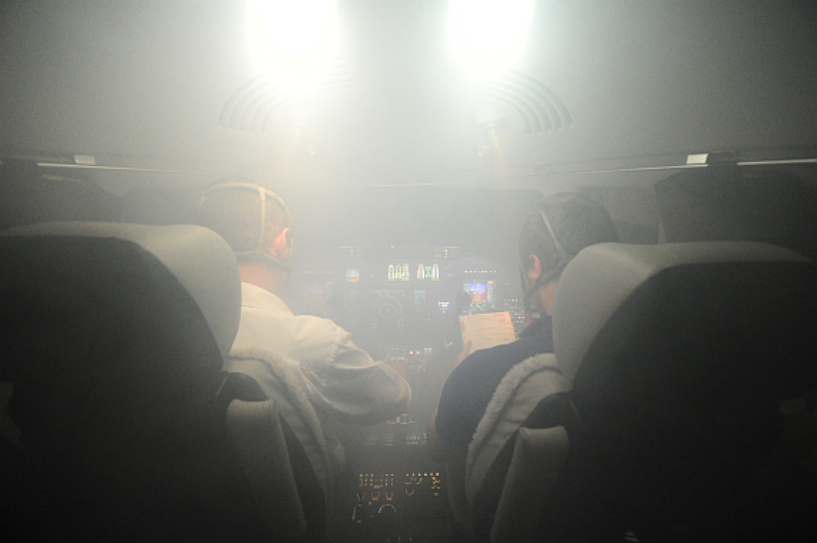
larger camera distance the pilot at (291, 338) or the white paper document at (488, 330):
The white paper document.
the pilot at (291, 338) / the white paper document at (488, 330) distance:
64 centimetres.
